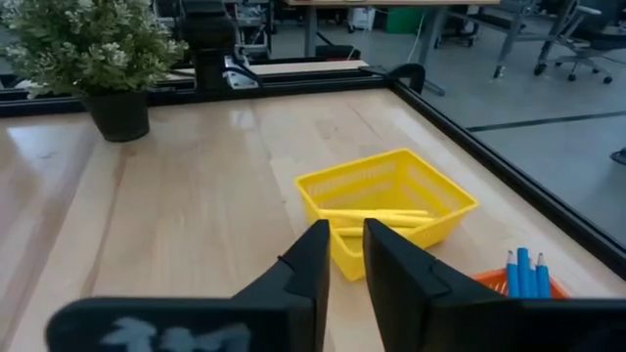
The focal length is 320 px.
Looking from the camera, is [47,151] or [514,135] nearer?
[47,151]

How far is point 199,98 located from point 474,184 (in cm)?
47.9

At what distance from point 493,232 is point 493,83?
3.428 metres

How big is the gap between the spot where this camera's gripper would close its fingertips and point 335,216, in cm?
22.7

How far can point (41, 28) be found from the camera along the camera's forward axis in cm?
33.6

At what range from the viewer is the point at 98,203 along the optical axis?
0.357m

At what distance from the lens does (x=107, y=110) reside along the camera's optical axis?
0.418 metres

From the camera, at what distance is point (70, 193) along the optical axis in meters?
0.369

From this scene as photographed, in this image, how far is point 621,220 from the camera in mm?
1628

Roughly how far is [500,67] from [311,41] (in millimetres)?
2149

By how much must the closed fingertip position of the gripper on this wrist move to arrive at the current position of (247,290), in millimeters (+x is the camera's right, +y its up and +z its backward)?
(-23, -3, 49)

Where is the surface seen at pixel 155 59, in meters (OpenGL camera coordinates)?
(-0.202, 0.149, -0.395)

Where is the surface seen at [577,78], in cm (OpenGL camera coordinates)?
(290.4, 108.9, -344.1)

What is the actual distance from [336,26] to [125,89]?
4.540m

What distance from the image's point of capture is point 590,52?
3.407 m

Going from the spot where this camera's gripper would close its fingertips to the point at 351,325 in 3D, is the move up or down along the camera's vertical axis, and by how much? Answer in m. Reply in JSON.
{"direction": "down", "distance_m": 0.105}

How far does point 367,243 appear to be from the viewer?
0.096m

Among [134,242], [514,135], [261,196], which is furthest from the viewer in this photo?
[514,135]

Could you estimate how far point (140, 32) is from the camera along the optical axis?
0.376m

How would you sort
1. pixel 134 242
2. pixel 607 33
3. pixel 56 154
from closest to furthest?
pixel 134 242 < pixel 56 154 < pixel 607 33

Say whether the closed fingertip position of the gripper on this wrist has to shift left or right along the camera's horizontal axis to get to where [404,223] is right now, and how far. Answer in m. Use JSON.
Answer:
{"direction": "right", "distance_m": 0.085}

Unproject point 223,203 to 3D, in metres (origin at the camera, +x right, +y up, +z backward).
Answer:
(-0.107, -0.031, -0.370)

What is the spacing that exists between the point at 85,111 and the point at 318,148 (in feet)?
1.319

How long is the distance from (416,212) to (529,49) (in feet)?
16.914

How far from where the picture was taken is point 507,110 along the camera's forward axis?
267.6 centimetres

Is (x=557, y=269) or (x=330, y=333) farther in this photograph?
(x=557, y=269)

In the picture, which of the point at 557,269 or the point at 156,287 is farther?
the point at 557,269
